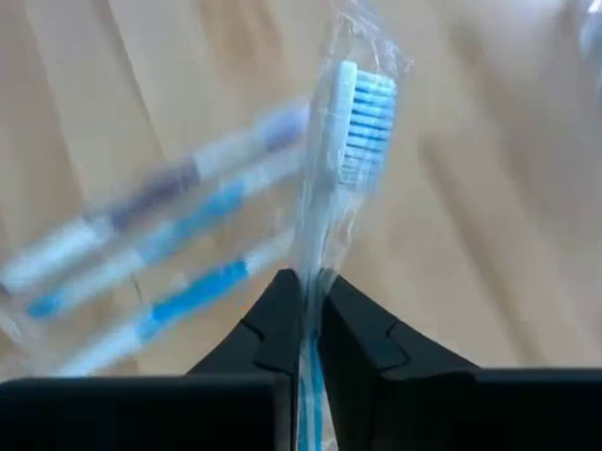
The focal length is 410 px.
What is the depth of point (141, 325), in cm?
19.4
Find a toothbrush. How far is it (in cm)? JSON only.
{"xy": [174, 232], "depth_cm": 20.2}
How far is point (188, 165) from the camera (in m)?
0.213
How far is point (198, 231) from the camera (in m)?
0.205
